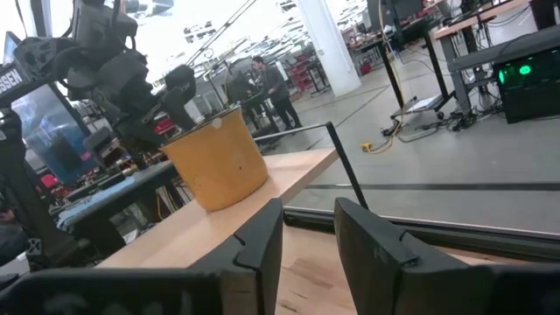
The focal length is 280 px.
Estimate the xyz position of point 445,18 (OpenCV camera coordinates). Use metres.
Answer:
(1.539, -1.305, 2.616)

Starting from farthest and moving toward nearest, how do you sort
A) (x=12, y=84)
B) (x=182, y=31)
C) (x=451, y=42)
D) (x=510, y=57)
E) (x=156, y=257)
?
(x=182, y=31), (x=451, y=42), (x=510, y=57), (x=12, y=84), (x=156, y=257)

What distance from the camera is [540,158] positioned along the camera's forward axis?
1662 millimetres

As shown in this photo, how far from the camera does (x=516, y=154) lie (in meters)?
1.808

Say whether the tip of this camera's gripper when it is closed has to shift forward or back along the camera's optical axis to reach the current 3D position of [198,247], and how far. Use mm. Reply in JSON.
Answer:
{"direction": "forward", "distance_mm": 159}

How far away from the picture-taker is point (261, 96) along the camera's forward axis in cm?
428.3

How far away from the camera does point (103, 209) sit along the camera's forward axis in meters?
0.938

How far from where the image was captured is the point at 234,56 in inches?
182.26

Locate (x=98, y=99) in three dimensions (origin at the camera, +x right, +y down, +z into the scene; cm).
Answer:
(-26.0, -8.5, 40.0)

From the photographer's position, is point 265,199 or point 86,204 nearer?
point 265,199

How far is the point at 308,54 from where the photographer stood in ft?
16.111

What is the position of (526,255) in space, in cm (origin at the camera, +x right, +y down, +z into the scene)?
(23.2, 9.1, 26.5)

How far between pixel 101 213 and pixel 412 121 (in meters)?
3.101

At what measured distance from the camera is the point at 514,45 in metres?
2.016

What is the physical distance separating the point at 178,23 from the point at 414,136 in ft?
12.009

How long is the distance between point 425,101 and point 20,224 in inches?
130.21

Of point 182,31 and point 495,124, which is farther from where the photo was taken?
point 182,31

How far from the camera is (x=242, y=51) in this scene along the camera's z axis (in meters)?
4.640

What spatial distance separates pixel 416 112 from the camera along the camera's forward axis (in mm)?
2981

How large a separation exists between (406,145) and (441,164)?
0.597 metres

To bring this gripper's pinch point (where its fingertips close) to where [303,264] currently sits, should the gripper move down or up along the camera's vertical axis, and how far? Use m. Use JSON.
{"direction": "down", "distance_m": 0.135}

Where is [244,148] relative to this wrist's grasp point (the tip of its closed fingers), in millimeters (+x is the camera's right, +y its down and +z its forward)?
(-52, -30, 218)

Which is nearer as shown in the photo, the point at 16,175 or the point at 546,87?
the point at 16,175

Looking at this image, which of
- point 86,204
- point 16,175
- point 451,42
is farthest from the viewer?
point 451,42

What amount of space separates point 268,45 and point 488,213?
4.120m

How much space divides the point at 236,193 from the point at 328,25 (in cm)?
460.9

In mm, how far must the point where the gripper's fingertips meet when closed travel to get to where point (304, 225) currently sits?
407
